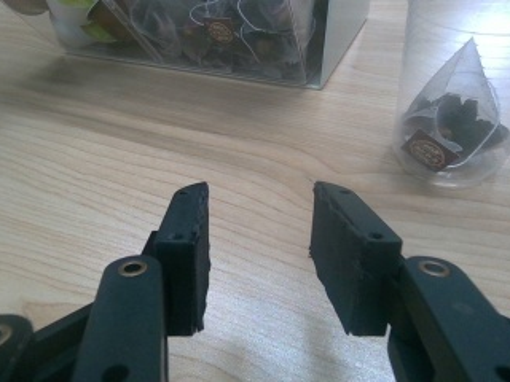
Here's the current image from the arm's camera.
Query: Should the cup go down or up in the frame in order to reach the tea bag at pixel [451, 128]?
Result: down
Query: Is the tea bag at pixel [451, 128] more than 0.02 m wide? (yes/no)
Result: yes
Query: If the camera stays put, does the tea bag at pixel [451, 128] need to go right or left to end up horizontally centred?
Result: left
